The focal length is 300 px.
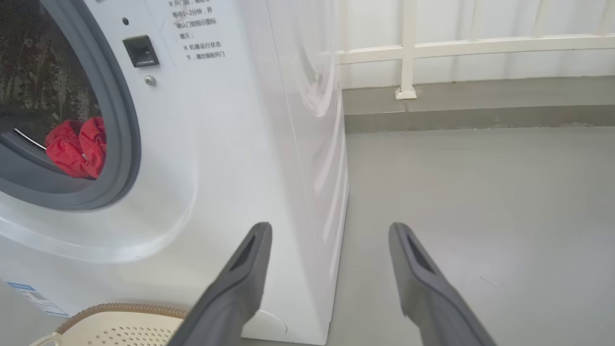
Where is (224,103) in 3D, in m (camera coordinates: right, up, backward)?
(-0.064, 0.053, -0.240)

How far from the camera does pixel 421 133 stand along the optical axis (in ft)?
3.491

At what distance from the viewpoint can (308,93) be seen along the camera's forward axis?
0.364 meters

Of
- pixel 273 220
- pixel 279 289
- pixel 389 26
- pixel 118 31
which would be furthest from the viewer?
pixel 389 26

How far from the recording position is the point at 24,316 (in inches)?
25.12

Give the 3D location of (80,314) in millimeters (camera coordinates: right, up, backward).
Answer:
(-353, -219, -441)

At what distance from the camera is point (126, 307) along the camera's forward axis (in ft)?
1.452

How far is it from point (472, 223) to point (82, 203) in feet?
2.405

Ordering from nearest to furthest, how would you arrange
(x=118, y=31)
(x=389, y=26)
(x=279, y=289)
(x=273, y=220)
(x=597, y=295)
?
1. (x=118, y=31)
2. (x=273, y=220)
3. (x=279, y=289)
4. (x=597, y=295)
5. (x=389, y=26)

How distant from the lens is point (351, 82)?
4.203 feet

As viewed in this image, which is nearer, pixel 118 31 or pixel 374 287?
pixel 118 31

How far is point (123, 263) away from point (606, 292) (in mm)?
798

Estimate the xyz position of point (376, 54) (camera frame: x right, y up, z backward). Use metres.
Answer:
(0.254, 0.432, -1.130)

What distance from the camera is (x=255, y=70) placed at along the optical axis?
225 mm

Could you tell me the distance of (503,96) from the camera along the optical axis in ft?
3.424

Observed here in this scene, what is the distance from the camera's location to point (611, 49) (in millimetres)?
998

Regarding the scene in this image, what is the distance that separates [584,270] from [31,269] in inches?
38.91

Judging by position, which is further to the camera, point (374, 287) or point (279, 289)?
point (374, 287)

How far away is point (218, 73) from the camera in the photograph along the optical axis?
0.747ft

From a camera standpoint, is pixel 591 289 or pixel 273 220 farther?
pixel 591 289

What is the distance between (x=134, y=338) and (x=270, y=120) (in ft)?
1.565

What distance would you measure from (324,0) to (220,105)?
0.312 meters

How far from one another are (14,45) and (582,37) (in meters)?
1.510
